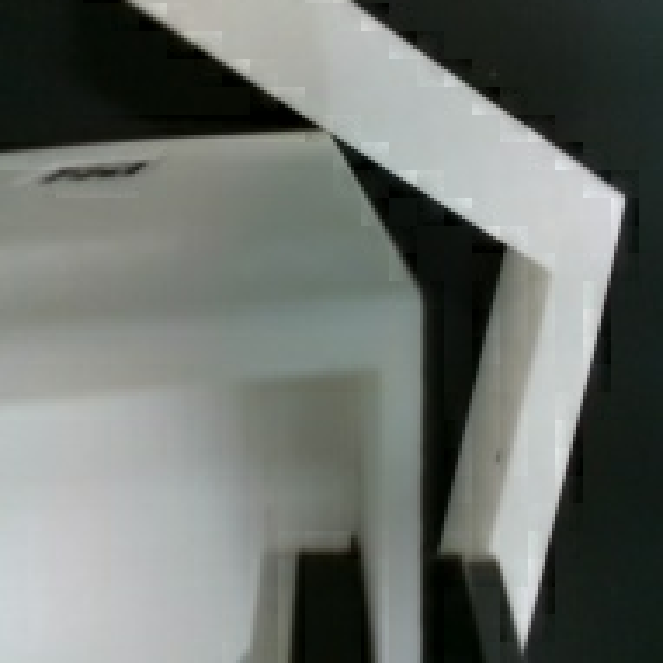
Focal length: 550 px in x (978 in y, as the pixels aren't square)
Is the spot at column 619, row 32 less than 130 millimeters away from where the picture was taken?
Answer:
No
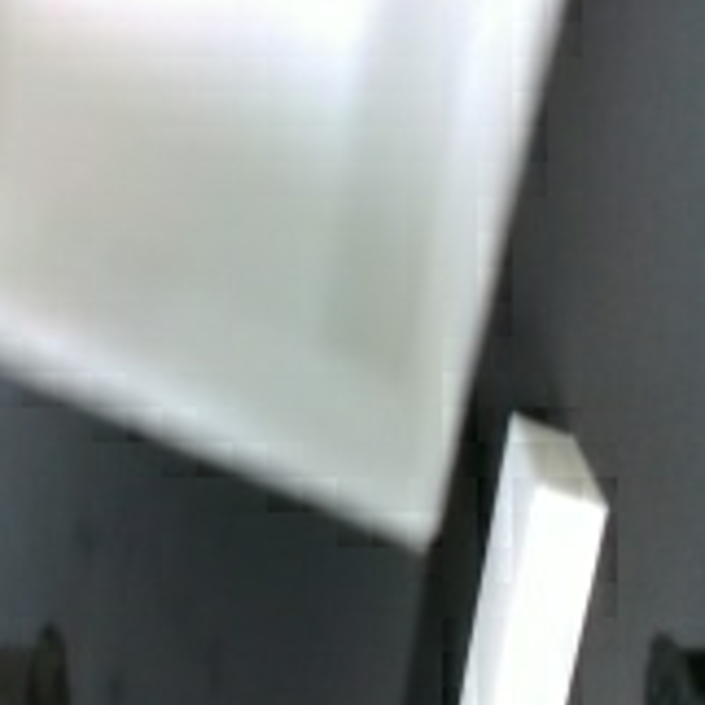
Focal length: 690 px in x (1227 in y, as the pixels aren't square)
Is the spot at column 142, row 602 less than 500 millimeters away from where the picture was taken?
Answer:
Yes
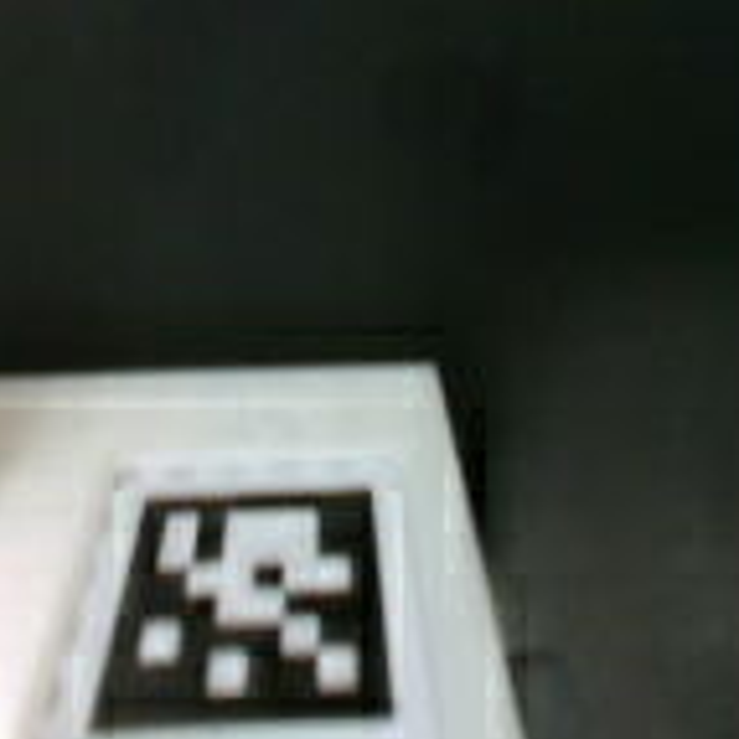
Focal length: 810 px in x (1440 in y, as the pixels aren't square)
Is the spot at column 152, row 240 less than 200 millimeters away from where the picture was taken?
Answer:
Yes
